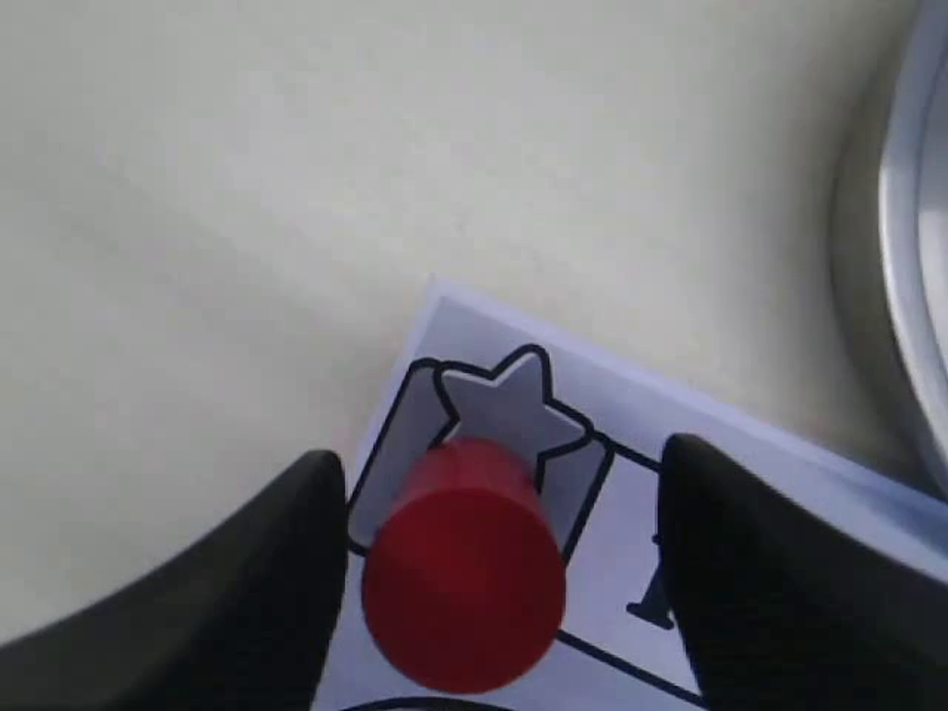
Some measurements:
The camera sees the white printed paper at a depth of 17.6 centimetres.
